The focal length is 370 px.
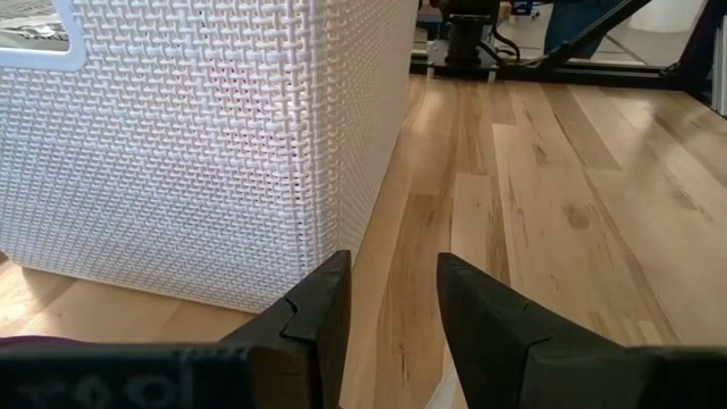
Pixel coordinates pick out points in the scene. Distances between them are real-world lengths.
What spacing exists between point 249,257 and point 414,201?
193 mm

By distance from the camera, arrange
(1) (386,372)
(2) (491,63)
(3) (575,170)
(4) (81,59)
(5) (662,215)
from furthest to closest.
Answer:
(2) (491,63) > (3) (575,170) > (5) (662,215) > (1) (386,372) > (4) (81,59)

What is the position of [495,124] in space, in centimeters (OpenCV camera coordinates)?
(17.4, -11.1, 49.3)

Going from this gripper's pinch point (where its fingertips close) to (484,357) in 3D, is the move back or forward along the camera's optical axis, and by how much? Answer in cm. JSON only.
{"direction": "back", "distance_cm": 3.7}

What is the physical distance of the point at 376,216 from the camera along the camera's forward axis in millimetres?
335

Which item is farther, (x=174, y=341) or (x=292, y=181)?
(x=174, y=341)

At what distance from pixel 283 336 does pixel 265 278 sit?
151 millimetres

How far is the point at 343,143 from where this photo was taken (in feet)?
0.578

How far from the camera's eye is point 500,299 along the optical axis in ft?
0.245

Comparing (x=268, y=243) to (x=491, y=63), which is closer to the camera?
(x=268, y=243)

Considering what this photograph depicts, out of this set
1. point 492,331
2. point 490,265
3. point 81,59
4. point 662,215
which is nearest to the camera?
point 492,331

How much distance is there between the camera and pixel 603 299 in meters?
0.255

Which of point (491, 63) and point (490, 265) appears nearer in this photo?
point (490, 265)

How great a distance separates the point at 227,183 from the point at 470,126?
394 mm

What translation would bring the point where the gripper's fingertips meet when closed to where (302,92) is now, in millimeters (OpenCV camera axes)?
(-34, -61, 26)

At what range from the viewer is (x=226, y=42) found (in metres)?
0.128

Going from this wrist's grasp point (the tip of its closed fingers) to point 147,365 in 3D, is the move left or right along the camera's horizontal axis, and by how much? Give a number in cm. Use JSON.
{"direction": "left", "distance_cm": 3.1}

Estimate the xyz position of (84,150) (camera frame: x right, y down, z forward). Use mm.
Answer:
(-133, -27, 172)

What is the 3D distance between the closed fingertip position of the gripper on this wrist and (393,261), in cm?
17.9

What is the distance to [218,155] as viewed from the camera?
0.159m

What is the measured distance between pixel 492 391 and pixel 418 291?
196 millimetres

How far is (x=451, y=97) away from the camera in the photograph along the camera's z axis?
580mm

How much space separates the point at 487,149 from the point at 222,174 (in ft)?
1.136

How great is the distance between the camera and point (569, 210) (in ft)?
1.110

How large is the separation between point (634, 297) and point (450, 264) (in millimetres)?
238

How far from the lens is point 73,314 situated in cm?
24.4

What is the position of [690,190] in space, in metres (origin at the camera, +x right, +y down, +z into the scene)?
(0.324, -0.017, 0.363)
